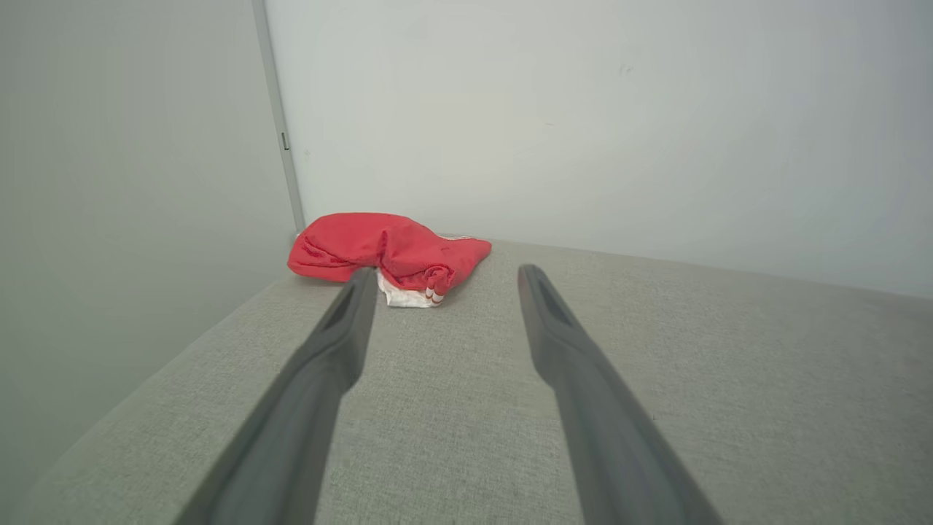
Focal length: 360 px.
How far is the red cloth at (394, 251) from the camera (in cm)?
44.6
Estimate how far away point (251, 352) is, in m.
0.322
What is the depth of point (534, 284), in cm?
9.3
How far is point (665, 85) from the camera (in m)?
0.569
